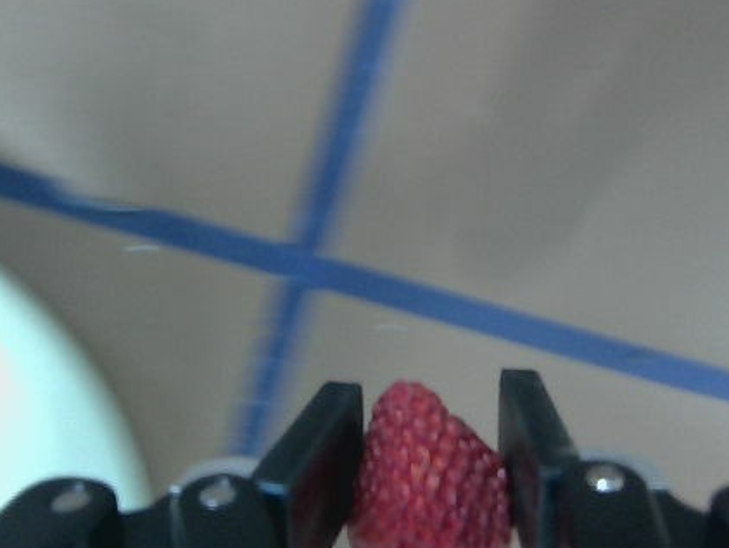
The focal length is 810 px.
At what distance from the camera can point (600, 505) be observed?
0.350ft

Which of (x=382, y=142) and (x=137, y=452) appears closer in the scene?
(x=382, y=142)

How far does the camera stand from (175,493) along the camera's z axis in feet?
0.361

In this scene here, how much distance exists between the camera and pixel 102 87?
0.610ft

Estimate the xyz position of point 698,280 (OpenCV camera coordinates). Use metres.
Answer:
(0.092, 0.002, 0.223)

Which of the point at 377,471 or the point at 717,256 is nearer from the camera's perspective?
the point at 377,471

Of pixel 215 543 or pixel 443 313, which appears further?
pixel 443 313

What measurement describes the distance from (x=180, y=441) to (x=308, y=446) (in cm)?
11.0

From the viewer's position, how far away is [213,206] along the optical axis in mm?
201

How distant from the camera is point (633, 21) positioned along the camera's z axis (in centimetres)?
19.2

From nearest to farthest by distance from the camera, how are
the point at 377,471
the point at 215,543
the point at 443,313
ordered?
the point at 215,543, the point at 377,471, the point at 443,313

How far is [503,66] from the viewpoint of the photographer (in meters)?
0.193

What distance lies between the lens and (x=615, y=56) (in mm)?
195

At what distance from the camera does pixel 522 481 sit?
0.437ft

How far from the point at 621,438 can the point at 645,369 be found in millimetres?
23

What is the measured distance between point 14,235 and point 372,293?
90mm

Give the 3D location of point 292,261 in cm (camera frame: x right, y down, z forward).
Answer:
(-1.8, -0.3, 20.9)

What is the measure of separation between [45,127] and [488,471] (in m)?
0.128

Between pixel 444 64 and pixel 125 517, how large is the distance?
0.128 meters

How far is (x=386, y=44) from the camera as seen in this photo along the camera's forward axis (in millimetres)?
189

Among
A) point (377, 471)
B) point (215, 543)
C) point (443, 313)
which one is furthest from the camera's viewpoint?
point (443, 313)

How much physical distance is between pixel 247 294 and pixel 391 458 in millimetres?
89

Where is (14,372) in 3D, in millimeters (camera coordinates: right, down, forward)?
(-91, 25, 211)
